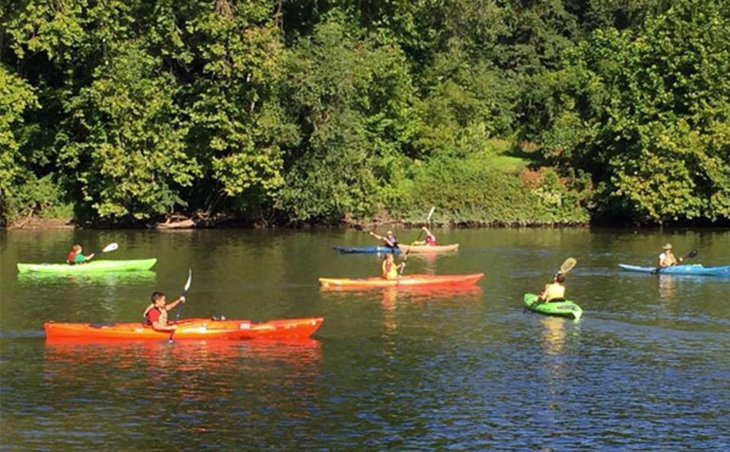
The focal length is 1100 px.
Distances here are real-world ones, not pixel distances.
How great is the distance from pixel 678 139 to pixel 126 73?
3147 centimetres

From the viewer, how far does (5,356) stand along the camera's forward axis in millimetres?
28469

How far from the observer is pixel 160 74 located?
208ft

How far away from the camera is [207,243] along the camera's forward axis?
55188 millimetres

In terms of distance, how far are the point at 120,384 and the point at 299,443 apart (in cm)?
616

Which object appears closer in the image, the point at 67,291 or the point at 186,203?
the point at 67,291

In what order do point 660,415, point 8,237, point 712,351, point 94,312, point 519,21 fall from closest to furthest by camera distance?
point 660,415 < point 712,351 < point 94,312 < point 8,237 < point 519,21

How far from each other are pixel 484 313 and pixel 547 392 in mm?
10027

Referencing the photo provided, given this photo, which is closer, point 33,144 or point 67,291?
point 67,291

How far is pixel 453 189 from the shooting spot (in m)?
67.9

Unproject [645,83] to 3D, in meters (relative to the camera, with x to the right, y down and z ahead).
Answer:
(16.94, -8.62, 66.38)

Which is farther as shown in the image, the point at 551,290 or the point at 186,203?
the point at 186,203

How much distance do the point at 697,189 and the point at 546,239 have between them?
39.0 ft

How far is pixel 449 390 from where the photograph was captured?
2533 cm

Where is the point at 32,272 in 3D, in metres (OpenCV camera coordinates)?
(-12.98, 1.79, 42.84)

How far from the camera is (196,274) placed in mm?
43156

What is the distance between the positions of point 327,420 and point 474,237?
37264 mm

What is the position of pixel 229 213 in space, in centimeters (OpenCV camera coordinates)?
(-812, -75, 6569)

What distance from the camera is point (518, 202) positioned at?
222 ft

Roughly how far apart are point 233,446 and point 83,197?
4647cm

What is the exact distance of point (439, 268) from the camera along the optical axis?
45.5 metres

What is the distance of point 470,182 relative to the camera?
68.4 m

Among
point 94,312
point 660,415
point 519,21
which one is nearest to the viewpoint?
point 660,415
